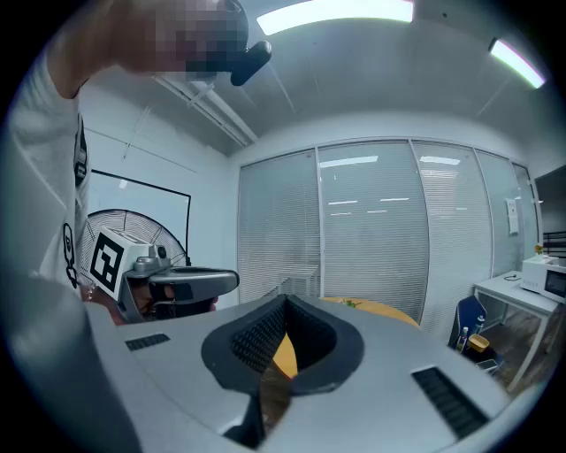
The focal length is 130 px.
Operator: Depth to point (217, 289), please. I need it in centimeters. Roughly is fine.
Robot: 15 cm
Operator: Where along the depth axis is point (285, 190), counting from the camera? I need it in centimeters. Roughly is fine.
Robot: 161 cm
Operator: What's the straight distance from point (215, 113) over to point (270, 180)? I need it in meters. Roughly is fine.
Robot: 1.12 m
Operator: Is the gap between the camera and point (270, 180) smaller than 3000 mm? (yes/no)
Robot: yes
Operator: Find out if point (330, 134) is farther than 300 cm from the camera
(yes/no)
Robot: no
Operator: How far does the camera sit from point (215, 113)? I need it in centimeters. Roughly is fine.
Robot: 124 cm
